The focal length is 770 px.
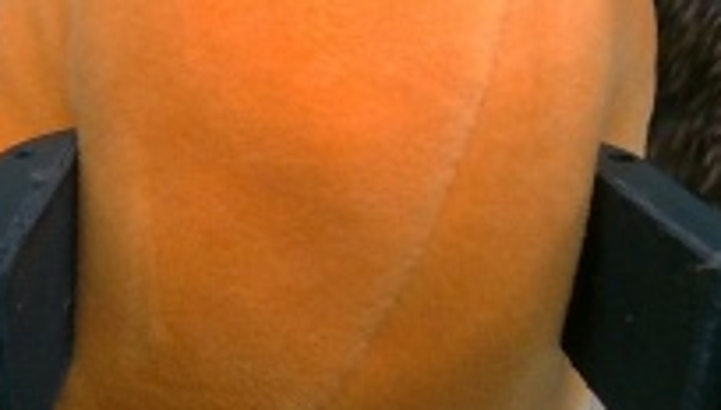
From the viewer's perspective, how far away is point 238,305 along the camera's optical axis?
7.5 cm

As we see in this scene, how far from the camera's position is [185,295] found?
0.246ft

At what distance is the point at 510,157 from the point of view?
76 millimetres

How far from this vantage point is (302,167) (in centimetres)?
7.3

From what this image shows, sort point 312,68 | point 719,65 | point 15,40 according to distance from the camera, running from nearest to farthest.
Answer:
1. point 312,68
2. point 15,40
3. point 719,65

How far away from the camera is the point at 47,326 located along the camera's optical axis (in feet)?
0.24

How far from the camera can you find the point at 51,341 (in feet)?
0.24

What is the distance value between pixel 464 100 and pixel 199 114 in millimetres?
25

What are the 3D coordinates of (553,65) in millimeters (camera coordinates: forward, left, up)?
(78, -19, 14)

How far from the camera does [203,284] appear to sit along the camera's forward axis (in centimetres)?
7.5

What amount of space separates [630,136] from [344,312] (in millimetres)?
50

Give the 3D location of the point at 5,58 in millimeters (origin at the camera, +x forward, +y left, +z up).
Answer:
(94, 47, 19)

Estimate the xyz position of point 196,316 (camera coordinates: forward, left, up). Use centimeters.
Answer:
(7.5, 1.6, -1.1)

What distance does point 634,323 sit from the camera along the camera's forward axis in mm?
82

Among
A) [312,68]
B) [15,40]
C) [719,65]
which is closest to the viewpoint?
[312,68]

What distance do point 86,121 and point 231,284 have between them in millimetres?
25

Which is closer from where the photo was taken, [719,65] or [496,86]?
[496,86]

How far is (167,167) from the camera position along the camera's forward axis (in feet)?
0.25

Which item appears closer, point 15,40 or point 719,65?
point 15,40

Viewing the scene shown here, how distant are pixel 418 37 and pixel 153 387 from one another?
0.04 m
